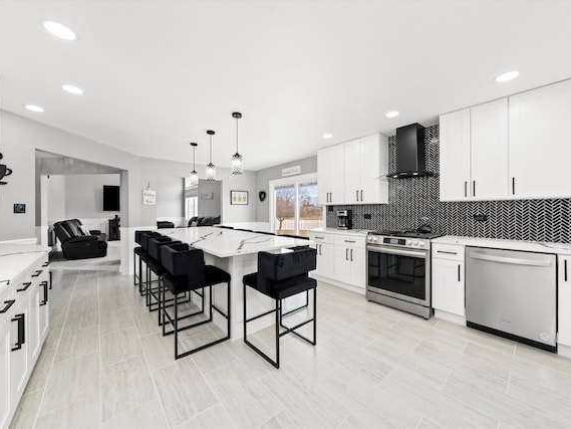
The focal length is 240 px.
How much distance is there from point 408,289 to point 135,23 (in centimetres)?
363

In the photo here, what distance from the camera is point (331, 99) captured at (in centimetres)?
265

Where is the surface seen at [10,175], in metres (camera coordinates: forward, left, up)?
(2.88, 3.33, 0.47)

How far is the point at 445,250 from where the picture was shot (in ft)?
9.01

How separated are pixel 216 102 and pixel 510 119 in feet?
10.4

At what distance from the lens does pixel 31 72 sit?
209 cm

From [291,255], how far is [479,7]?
2.03m

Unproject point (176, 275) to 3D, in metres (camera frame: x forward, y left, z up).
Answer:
(2.05, 0.95, -0.53)

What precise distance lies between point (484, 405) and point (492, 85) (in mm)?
2735

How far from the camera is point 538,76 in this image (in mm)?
2165

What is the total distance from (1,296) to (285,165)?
525 cm

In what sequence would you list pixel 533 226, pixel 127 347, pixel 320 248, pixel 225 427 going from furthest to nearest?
1. pixel 320 248
2. pixel 533 226
3. pixel 127 347
4. pixel 225 427

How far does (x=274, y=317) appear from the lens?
271cm

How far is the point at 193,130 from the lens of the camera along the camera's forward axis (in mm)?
3573

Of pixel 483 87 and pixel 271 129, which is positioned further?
pixel 271 129

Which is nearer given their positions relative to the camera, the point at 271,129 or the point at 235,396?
the point at 235,396

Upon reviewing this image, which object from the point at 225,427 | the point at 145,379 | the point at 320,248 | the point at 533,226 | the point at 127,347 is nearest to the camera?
the point at 225,427

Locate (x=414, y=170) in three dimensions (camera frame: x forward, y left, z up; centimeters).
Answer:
(329, -180, 61)

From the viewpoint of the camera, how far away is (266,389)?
5.65 ft

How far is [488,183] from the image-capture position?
2687 mm

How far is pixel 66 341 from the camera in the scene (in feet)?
7.56

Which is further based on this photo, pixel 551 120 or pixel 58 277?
pixel 58 277

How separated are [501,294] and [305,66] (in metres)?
2.87
